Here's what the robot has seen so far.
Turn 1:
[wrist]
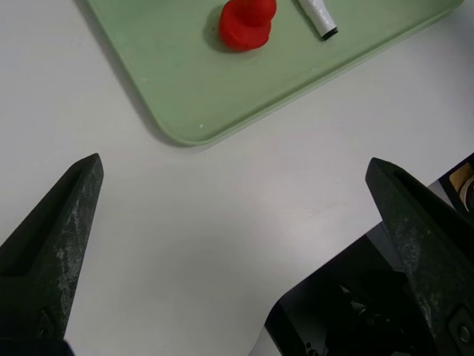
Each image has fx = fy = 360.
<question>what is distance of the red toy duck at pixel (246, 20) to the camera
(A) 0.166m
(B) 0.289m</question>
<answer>B</answer>
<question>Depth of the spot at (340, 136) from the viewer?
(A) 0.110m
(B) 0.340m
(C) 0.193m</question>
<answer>B</answer>
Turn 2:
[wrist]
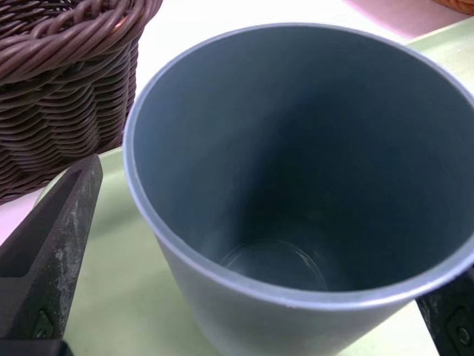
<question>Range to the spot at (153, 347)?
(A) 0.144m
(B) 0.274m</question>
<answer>A</answer>
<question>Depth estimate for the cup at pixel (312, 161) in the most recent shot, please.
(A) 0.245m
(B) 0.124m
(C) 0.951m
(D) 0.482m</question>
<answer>B</answer>
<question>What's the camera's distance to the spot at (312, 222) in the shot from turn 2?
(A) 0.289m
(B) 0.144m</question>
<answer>B</answer>
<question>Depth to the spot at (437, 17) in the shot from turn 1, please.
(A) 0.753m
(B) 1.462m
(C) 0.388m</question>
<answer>C</answer>
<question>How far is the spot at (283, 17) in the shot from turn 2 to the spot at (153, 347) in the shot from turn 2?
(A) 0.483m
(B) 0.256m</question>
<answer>B</answer>
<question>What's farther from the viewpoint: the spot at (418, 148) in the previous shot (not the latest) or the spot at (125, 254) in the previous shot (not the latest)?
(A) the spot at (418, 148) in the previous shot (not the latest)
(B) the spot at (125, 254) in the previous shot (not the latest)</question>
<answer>A</answer>
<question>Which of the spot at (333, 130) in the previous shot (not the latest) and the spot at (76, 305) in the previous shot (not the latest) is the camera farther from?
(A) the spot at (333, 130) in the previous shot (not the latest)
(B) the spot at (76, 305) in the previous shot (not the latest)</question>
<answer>A</answer>
